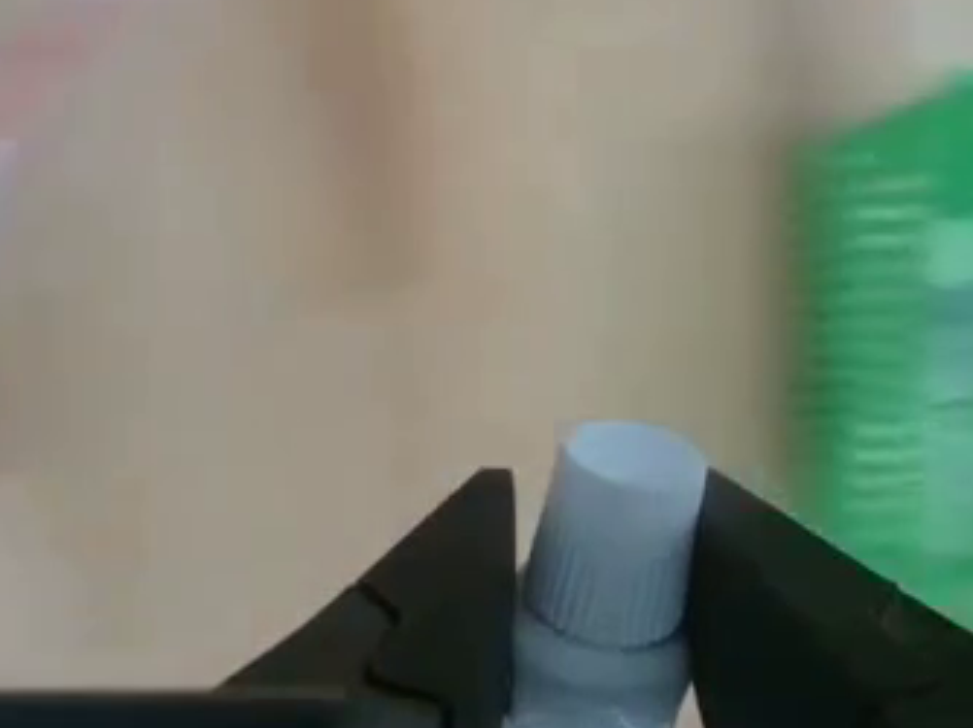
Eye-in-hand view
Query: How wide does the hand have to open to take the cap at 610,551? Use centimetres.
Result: Approximately 1.4 centimetres.
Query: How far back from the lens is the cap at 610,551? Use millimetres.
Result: Its depth is about 87 millimetres.
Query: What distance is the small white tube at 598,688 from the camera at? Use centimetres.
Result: Its depth is about 8.8 centimetres.
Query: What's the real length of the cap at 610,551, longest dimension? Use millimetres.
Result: I'd put the cap at 610,551 at 21 millimetres.
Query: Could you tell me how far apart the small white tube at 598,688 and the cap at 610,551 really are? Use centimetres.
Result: Roughly 1.3 centimetres in a straight line.
